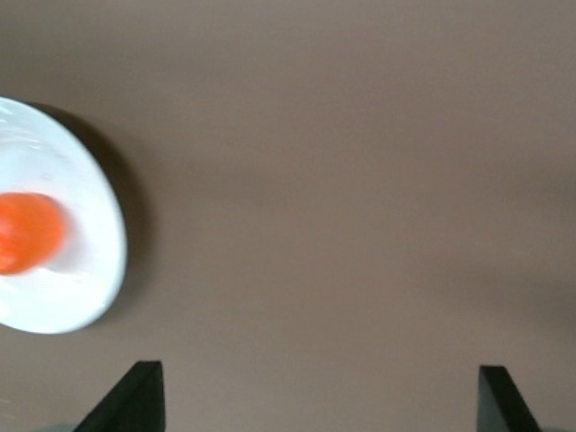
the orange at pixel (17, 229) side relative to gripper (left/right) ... Left.
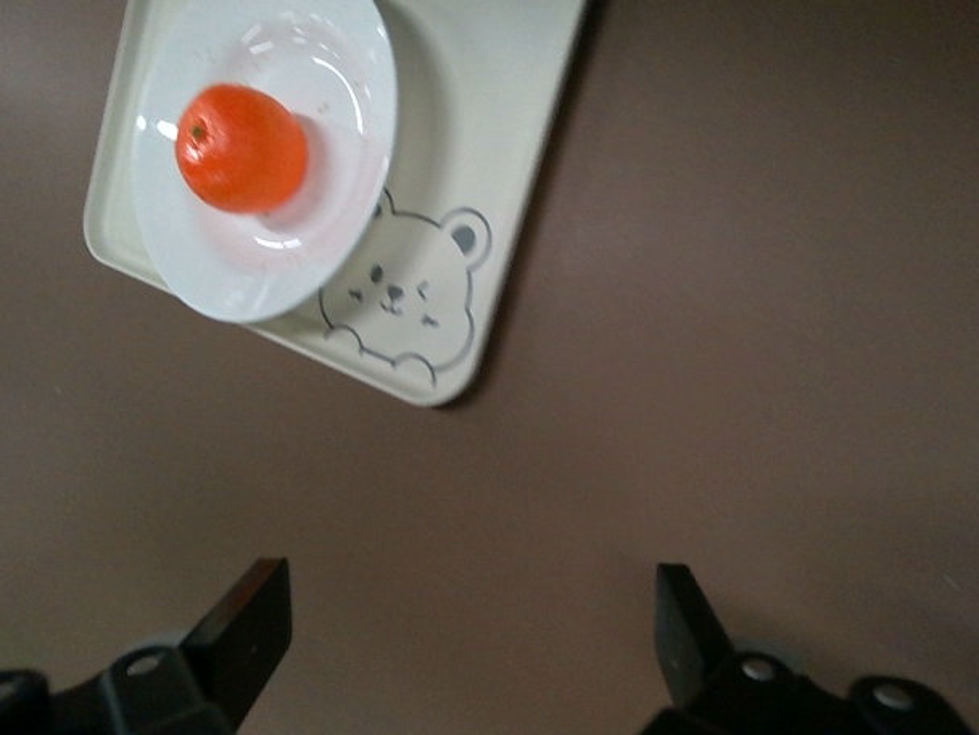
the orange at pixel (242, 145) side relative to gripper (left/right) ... Left.
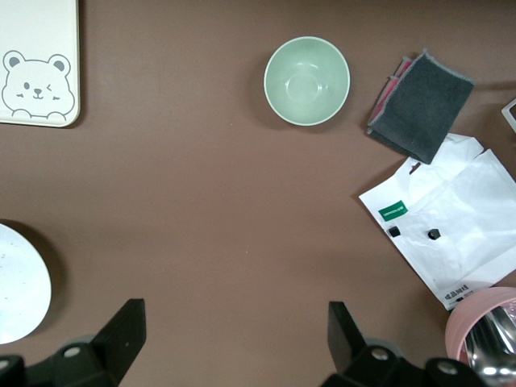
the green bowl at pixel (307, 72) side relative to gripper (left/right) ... Right.
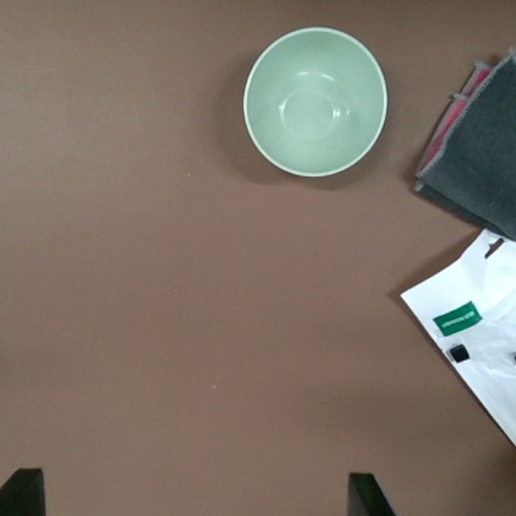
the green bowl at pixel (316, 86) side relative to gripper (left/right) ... Right.
